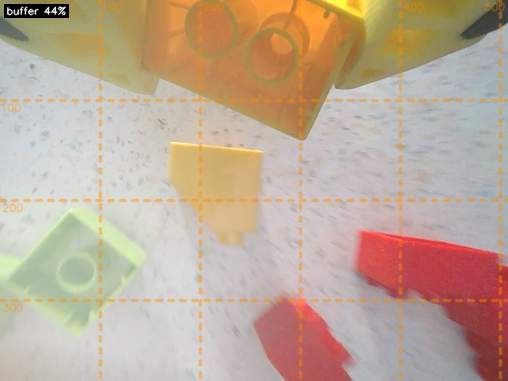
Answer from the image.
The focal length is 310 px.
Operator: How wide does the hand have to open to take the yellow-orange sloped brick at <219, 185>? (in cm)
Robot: 2.8 centimeters
